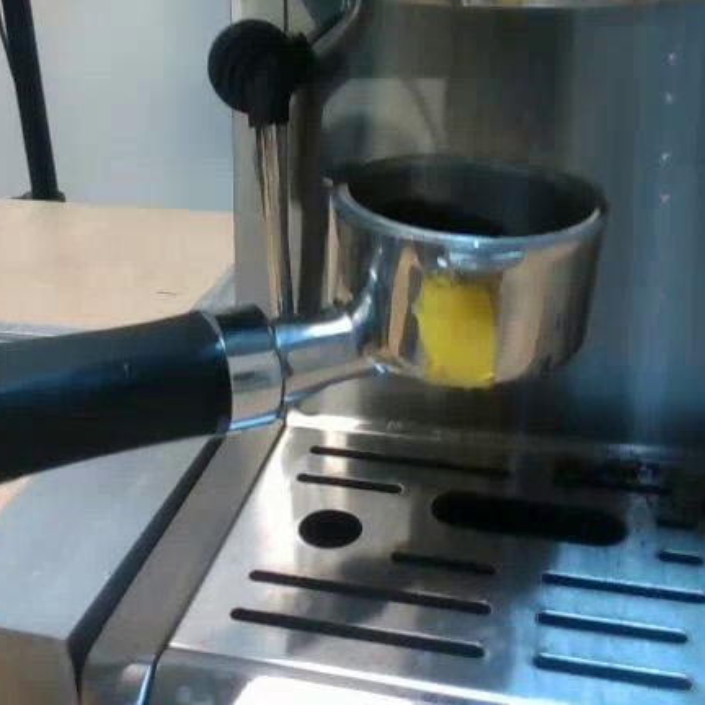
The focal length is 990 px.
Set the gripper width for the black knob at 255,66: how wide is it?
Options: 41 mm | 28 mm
28 mm
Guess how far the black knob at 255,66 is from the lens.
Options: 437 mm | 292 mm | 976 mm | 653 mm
292 mm
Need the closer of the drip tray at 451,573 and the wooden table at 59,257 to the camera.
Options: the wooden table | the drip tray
the drip tray
